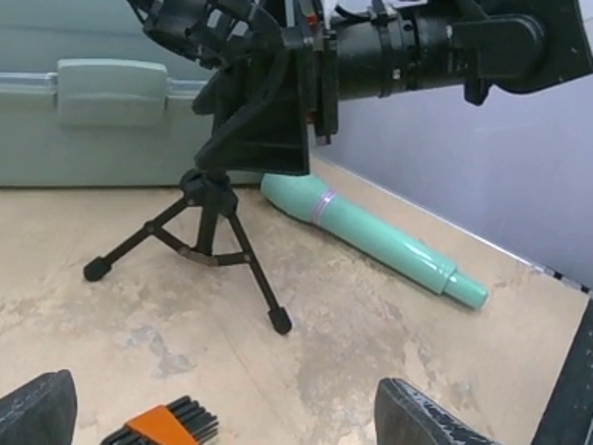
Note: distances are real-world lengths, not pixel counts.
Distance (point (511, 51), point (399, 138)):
0.40 metres
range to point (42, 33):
0.53 metres
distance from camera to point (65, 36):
0.54 metres
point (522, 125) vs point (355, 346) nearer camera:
Point (355, 346)
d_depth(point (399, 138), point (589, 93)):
0.12 metres
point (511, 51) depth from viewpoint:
0.38 metres
